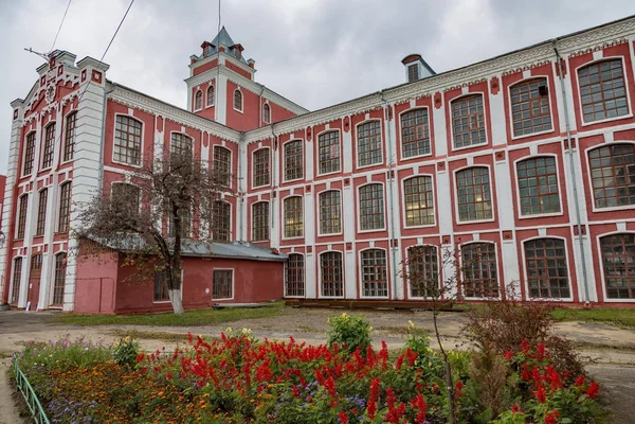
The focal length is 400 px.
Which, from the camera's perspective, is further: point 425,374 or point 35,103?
point 35,103

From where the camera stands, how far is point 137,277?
17.8 meters

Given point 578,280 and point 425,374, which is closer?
point 425,374

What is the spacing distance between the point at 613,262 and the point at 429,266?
7.53 meters

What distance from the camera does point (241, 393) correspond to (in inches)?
164

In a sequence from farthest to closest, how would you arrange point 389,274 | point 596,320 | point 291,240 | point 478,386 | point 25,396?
point 291,240 > point 389,274 > point 596,320 > point 25,396 > point 478,386

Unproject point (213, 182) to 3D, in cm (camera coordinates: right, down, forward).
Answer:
(-452, -126, 1752)

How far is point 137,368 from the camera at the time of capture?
568 centimetres

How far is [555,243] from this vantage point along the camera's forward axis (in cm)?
1759

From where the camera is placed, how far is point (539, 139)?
1838cm

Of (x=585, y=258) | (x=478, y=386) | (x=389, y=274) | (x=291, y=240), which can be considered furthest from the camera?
(x=291, y=240)

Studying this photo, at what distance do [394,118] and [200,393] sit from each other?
66.7 ft

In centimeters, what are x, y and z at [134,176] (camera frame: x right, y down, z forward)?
(-747, -145, 1652)

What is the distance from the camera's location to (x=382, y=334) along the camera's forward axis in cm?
1080

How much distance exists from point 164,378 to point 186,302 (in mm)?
15501

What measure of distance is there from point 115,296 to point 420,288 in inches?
641

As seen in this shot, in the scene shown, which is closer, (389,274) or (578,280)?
(578,280)

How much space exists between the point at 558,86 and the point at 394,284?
39.4 ft

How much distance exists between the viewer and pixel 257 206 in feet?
90.9

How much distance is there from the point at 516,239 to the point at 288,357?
16.2 metres

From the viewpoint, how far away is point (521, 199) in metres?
18.6

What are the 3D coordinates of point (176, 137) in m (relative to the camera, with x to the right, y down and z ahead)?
(-8.72, -4.61, 24.92)

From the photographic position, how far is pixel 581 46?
1773 cm
